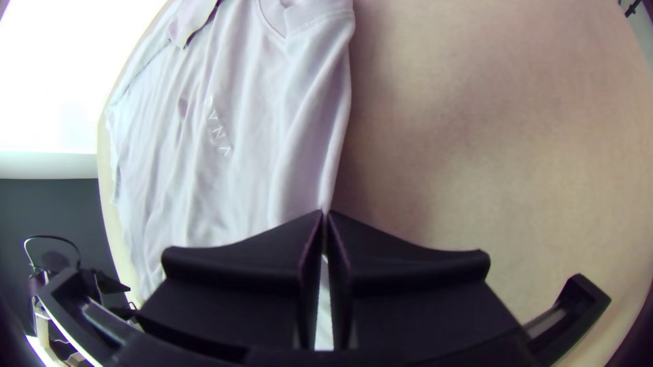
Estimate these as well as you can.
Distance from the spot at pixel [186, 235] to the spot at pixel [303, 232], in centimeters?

roughly 20.4 cm

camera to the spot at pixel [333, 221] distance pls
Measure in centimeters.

roughly 8.4 cm

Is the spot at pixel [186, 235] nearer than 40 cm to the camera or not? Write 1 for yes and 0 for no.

1

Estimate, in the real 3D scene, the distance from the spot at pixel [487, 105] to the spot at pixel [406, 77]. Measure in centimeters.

roughly 5.2 cm

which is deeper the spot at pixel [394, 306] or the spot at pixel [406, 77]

the spot at pixel [406, 77]

